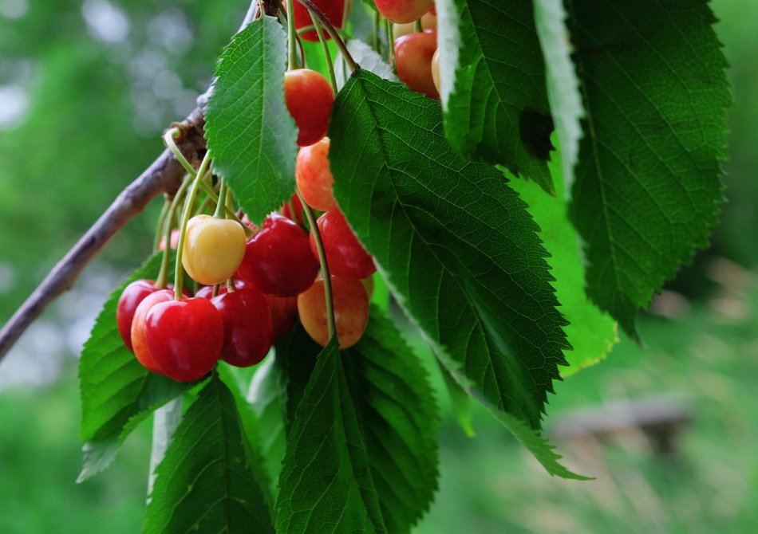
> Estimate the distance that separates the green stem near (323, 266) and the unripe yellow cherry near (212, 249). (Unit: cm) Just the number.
2.9
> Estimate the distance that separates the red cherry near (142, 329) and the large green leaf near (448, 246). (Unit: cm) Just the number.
9.1
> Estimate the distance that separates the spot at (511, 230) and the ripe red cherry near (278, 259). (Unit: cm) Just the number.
6.5
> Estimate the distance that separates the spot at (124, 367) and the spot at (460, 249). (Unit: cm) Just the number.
12.6
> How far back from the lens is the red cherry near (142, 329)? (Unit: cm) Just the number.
30.4
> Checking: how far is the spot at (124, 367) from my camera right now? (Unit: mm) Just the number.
342
